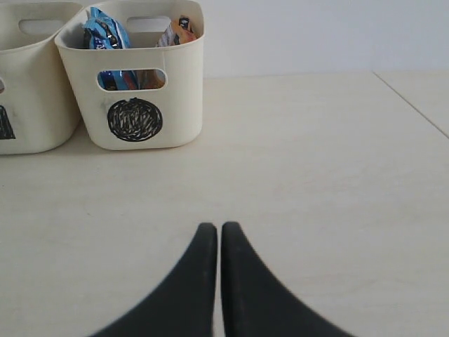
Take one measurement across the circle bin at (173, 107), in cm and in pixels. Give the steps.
True size ≈ 15.7 cm
Edges: (68, 75), (202, 75)
Apparent size = 202 − 68 = 134 px
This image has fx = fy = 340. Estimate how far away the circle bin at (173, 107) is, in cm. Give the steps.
Depth = focal length × true size ÷ apparent size = 340 × 15.7 ÷ 134 = 39.8 cm
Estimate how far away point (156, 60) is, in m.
0.388
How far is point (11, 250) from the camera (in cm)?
33.6
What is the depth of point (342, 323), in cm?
27.5
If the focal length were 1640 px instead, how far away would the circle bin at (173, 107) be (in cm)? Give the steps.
Depth = focal length × true size ÷ apparent size = 1640 × 15.7 ÷ 134 = 192.1 cm
